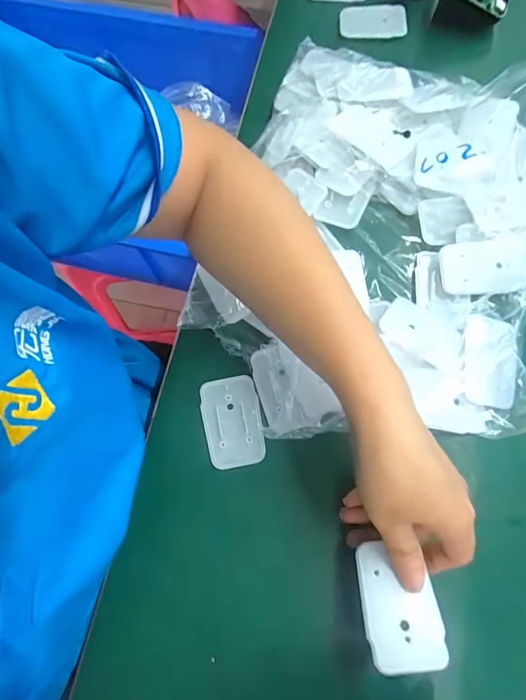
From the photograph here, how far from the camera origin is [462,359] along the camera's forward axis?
315 mm

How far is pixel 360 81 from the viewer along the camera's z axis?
380mm

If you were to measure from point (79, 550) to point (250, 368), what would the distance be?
176 millimetres

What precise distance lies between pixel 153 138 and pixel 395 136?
26.1 centimetres

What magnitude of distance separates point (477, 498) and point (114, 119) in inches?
13.53

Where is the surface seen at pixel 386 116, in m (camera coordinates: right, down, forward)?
(0.113, -0.214, 0.376)

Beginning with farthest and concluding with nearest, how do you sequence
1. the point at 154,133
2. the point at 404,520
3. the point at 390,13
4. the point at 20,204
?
the point at 390,13, the point at 404,520, the point at 154,133, the point at 20,204

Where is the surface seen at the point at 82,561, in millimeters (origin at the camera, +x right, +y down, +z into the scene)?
(-95, 112, 208)

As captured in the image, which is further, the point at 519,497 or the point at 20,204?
the point at 519,497

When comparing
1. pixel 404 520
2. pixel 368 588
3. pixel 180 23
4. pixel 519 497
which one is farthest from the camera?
pixel 180 23

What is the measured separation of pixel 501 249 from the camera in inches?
13.28

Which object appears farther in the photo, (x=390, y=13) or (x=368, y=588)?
(x=390, y=13)

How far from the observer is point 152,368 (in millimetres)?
387

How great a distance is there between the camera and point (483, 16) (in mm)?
422

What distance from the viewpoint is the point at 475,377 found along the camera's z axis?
1.017ft

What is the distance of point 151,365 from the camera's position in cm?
38.8

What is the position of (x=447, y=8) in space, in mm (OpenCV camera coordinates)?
(192, -355, 428)

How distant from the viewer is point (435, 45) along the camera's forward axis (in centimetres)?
44.8

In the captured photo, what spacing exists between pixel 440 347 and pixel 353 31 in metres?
0.359

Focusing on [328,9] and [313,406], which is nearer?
[313,406]

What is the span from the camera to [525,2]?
464 millimetres

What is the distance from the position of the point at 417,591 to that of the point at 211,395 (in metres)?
0.192
